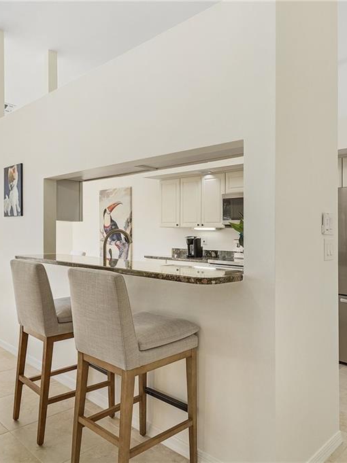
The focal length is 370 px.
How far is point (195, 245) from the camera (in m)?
5.25
